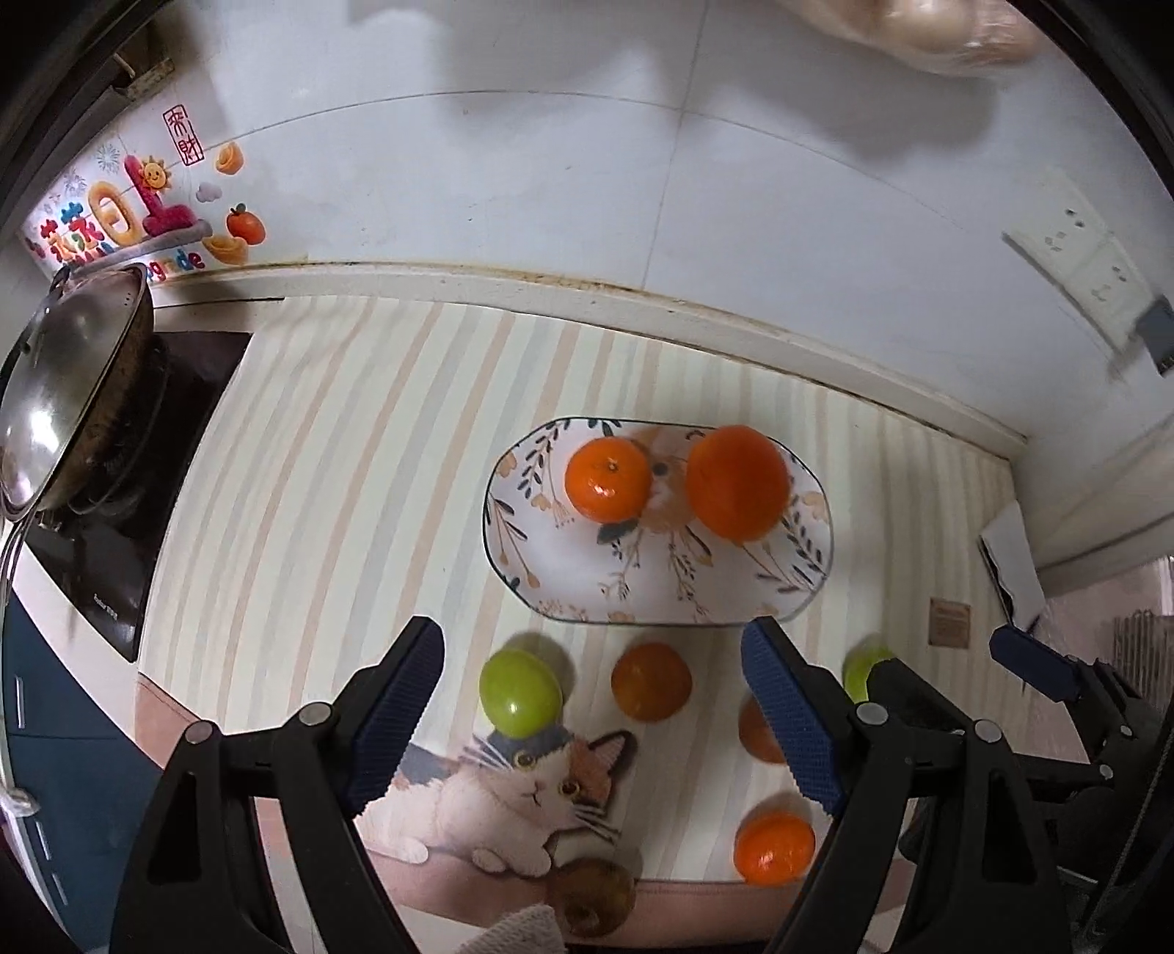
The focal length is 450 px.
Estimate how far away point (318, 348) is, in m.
0.391
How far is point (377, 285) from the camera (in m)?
0.401
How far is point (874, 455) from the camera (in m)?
0.397
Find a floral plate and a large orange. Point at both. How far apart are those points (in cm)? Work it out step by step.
Floral plate: pixel (658, 568), depth ≈ 33.6 cm
Large orange: pixel (735, 475), depth ≈ 29.2 cm
Difference in the image plane ≈ 8.2 cm
Depth difference = 33.6 - 29.2 = 4.4 cm
Total distance = √(difference in the image plane² + depth difference²) = √(8.2² + 4.4²) = 9.3 cm
